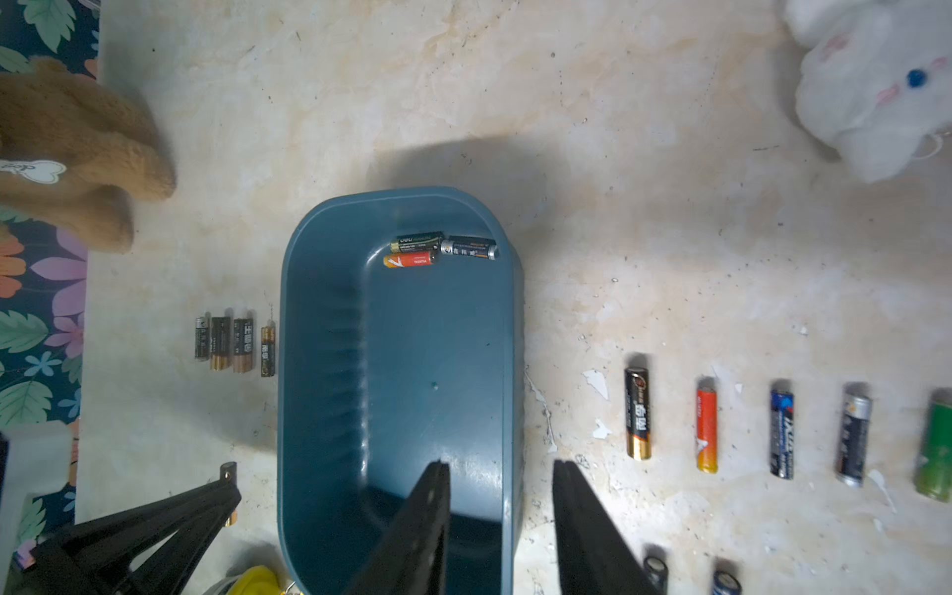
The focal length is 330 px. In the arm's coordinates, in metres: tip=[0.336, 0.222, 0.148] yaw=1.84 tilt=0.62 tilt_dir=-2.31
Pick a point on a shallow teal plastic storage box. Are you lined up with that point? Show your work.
Shallow teal plastic storage box: at (309, 359)
Where the gripper would land if lowered straight down: (568, 386)
Offset right in the image: about -0.170 m
Offset up in the image: about 0.014 m
Image right, in the arm's axes = (cos(yaw), sin(yaw)) = (cos(1.84), sin(1.84)) = (-0.266, 0.964)
Image up, in the arm's axes = (-sin(yaw), cos(yaw)) = (-0.964, -0.266)
Move = offset right * image right + offset up * image up = -0.170 * (-0.266, 0.964) + 0.014 * (-0.964, -0.266) = (0.032, -0.168) m
New position = tip + move = (0.336, 0.222) + (0.032, -0.168) = (0.368, 0.054) m
Distance to move = sqrt(0.032^2 + (-0.168)^2) = 0.171 m
Lined up (within 0.02 m)? 0.171 >= 0.02, so no
